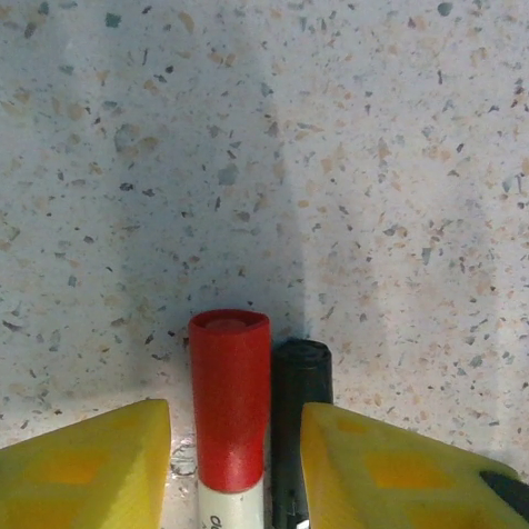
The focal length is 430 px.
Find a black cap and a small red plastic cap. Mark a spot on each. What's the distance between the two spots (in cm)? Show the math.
Black cap: pixel (301, 366), depth ≈ 9.6 cm
Small red plastic cap: pixel (230, 339), depth ≈ 8.8 cm
Offset across the image ≈ 1.7 cm
Depth offset = 9.6 - 8.8 = 0.8 cm
Straight-line distance = sqrt(offset across the image^2 + depth offset^2) = sqrt(1.7^2 + 0.8^2) = 1.9 cm
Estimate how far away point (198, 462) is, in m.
0.098
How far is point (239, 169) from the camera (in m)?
0.097
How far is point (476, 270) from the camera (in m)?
0.113
